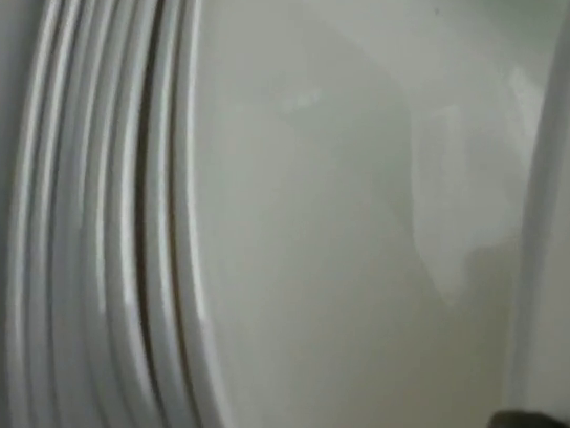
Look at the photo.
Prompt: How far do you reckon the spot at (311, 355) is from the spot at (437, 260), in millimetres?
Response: Around 74 millimetres, point to point.

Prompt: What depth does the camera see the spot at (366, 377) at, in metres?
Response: It's 0.253 metres away.

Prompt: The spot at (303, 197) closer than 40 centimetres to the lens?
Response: yes

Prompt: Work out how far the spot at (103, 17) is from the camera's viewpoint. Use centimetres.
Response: About 20.7 centimetres from the camera.

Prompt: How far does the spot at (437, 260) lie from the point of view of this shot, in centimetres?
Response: 29.9 centimetres from the camera.

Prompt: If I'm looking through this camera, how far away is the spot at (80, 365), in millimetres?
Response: About 176 millimetres.

